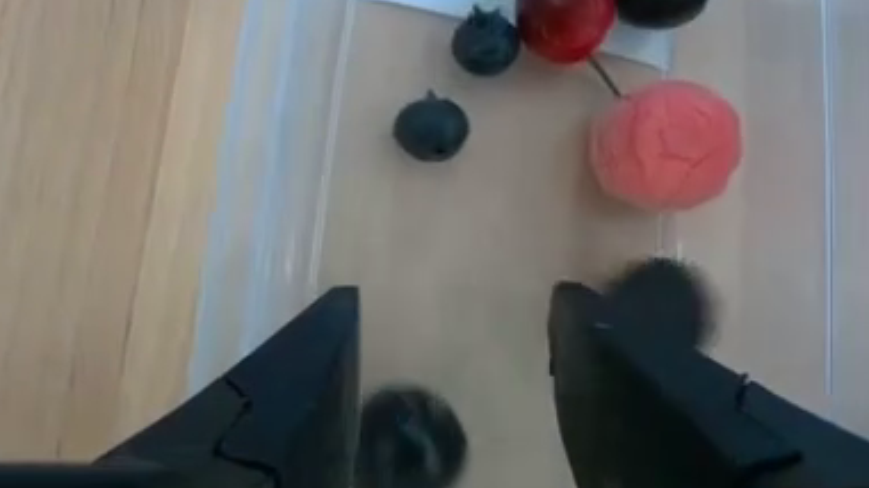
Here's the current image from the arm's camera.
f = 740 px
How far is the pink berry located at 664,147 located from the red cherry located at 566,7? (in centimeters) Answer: 3.7 centimeters
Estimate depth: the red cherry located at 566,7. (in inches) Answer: 6.3 inches
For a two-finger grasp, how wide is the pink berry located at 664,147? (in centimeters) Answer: 3.3 centimeters
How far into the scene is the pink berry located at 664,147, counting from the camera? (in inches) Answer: 6.2 inches
